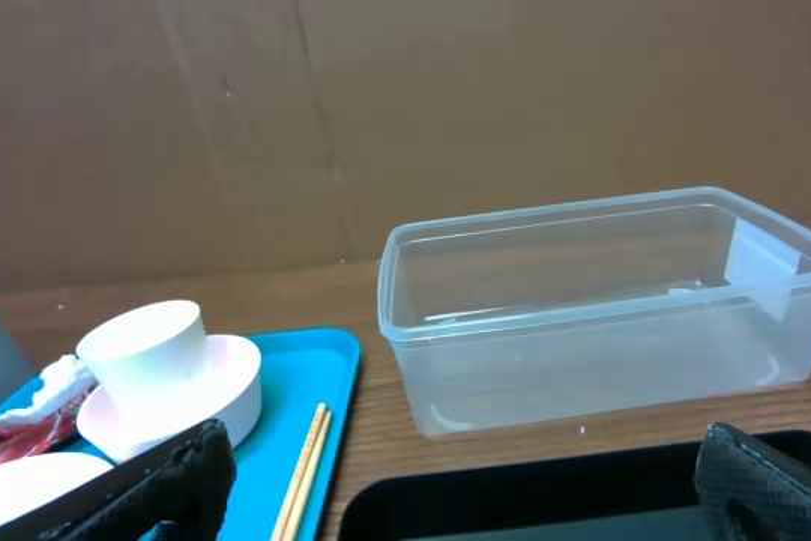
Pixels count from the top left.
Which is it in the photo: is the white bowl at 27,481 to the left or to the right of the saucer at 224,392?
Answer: left
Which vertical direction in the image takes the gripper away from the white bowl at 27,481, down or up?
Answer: up
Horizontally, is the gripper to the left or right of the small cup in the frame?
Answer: right
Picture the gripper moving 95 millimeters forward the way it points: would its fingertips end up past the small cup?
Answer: no
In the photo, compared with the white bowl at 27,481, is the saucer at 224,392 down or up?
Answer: up
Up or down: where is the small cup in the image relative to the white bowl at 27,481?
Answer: up
